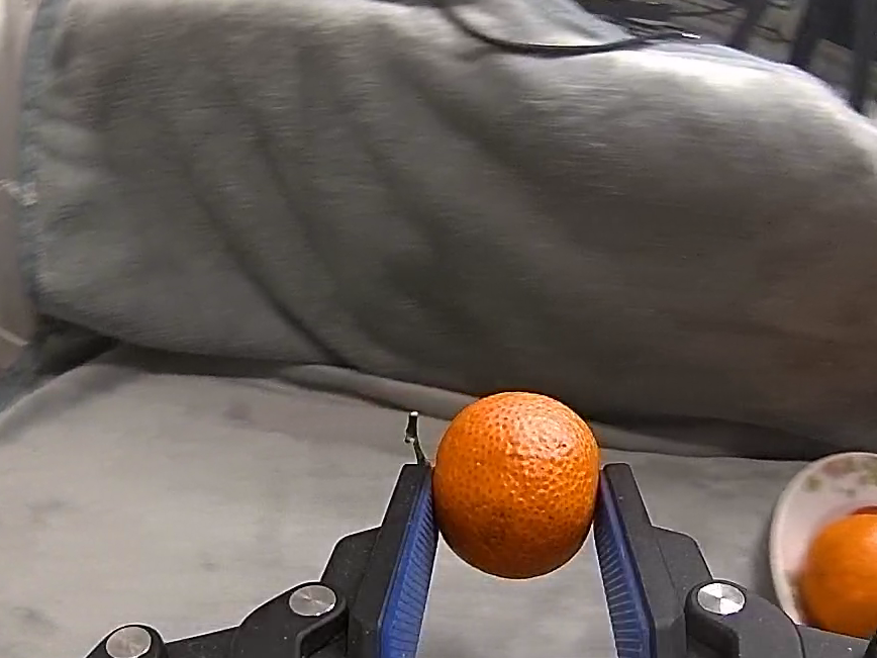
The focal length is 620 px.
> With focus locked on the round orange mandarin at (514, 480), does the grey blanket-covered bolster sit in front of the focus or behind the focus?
Behind the focus.
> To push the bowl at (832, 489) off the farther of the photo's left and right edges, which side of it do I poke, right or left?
Right.
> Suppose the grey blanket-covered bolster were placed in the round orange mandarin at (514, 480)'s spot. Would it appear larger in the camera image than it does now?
Yes.
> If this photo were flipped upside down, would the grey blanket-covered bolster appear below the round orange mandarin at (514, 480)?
Yes.
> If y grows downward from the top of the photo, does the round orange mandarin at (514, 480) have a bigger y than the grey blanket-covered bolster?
Yes.
